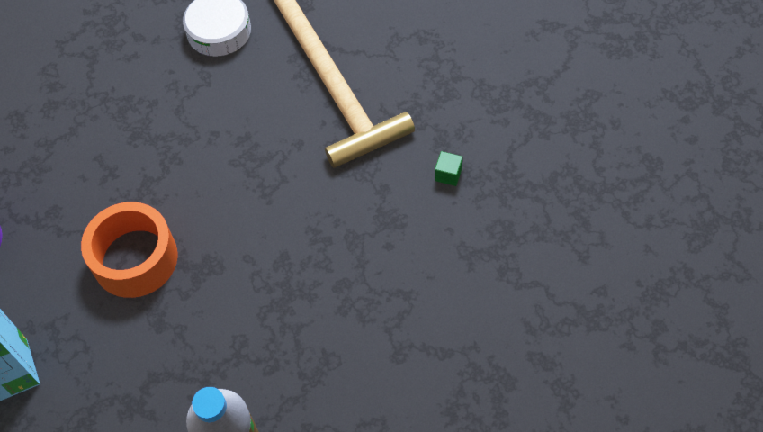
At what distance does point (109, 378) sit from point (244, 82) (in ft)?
1.37

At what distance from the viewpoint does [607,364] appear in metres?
1.12

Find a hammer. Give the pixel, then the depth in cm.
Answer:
(343, 95), 128.3 cm

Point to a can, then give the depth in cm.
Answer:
(217,26), 133.3 cm

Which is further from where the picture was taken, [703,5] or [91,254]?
[703,5]

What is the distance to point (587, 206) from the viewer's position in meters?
1.22

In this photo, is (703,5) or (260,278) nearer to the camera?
(260,278)

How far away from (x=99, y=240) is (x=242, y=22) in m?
0.34

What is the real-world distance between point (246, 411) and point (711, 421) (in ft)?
1.59

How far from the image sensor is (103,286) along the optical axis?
3.898 ft

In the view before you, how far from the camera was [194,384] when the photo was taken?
1132 mm

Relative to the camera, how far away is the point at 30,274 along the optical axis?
1.21m

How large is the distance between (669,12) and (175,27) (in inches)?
25.72

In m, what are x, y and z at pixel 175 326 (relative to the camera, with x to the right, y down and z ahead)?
(-0.233, 0.124, 1.167)

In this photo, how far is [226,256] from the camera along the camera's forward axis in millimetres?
1208

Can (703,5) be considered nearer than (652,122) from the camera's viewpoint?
No

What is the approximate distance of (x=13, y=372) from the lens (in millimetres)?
1093

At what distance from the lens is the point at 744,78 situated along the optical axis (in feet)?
4.27

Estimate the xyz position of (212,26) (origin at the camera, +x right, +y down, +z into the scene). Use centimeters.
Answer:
(-21.7, -24.4, 133.4)
